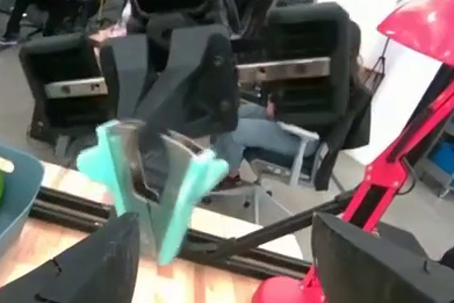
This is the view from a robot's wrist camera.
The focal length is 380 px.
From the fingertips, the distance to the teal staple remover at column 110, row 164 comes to 6 centimetres.
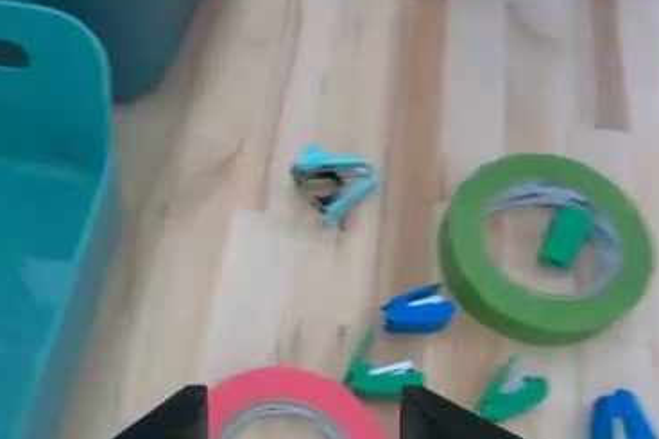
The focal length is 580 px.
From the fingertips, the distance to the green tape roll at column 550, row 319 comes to 26 centimetres.
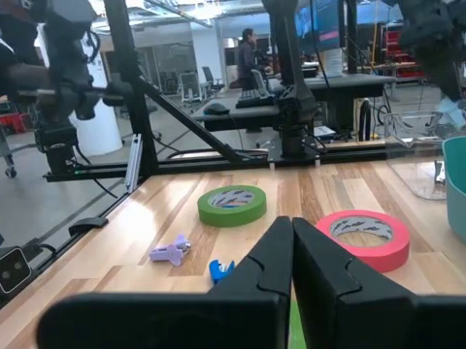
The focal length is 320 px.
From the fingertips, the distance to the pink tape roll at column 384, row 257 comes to 29 centimetres.
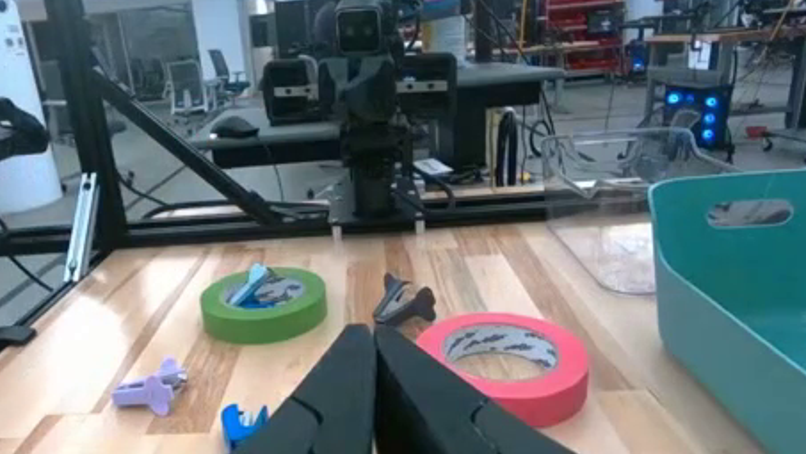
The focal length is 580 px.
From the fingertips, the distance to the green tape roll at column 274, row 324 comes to 40 centimetres.
